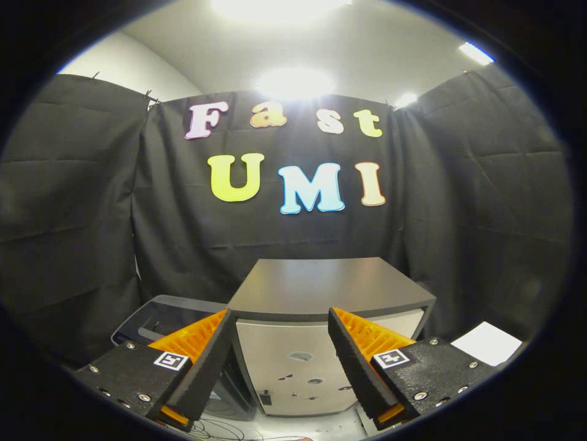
the spot at [405, 201] vs the spot at [202, 89] nearer: the spot at [405, 201]
